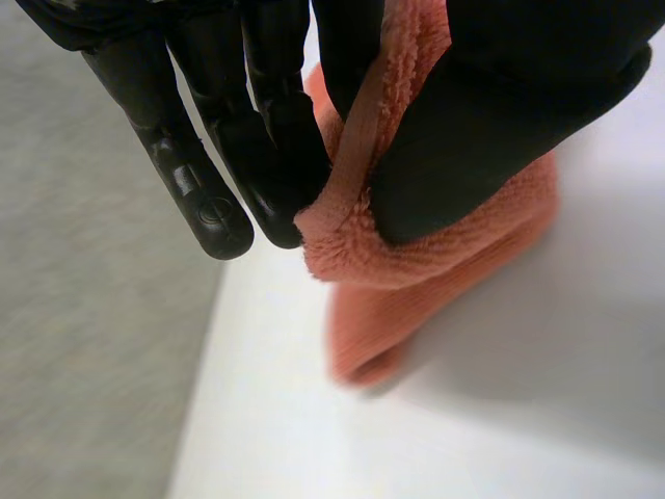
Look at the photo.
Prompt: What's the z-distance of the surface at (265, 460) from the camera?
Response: Around 325 millimeters.

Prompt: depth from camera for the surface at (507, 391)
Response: Around 160 millimeters.

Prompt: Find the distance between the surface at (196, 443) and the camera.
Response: Around 498 millimeters.

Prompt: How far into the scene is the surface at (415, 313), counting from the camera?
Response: Around 195 millimeters.

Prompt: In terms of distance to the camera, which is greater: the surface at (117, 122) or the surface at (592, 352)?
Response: The surface at (117, 122).

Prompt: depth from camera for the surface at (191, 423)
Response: Around 541 millimeters.

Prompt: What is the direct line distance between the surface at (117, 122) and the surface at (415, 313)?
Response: Around 574 millimeters.

